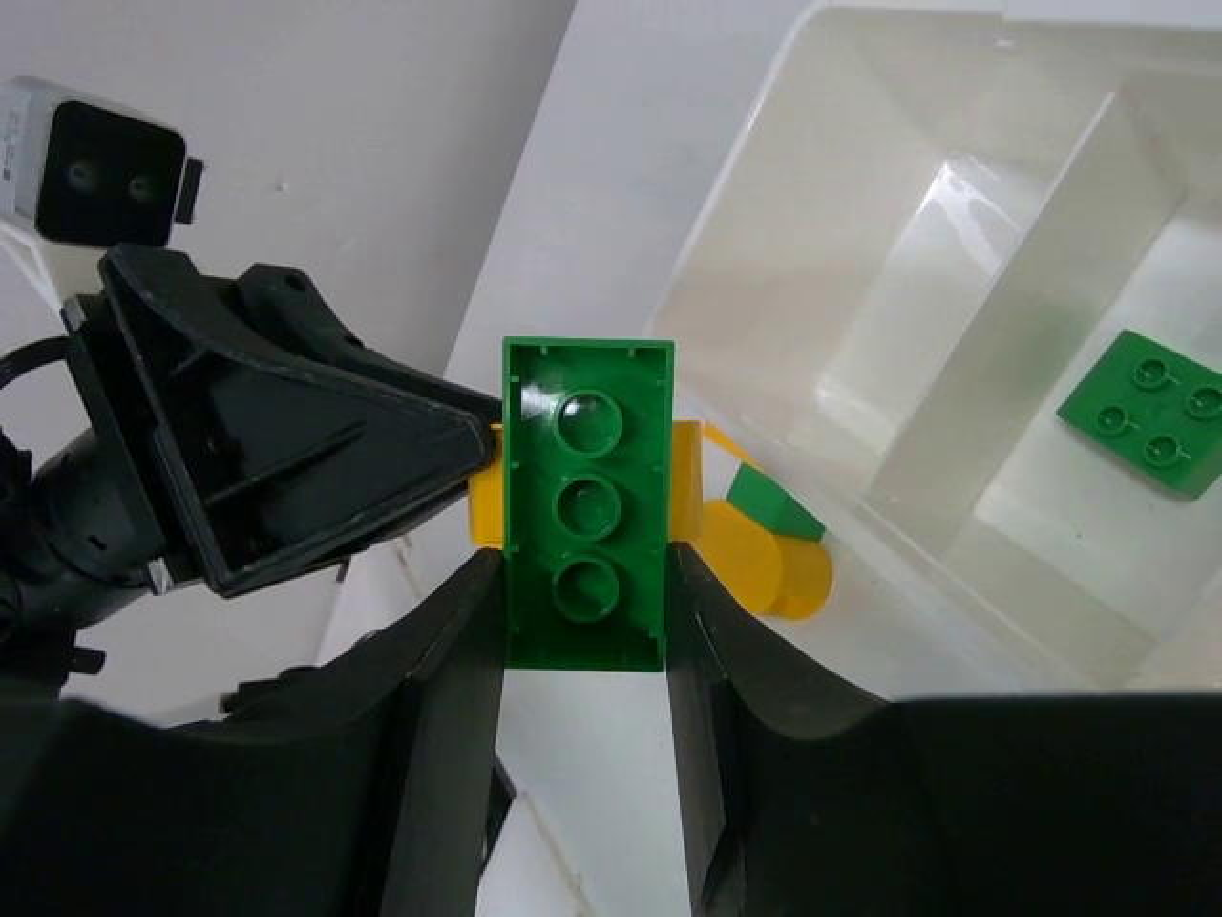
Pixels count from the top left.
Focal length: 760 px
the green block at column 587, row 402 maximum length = 63 millimetres.
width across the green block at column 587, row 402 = 31 millimetres.
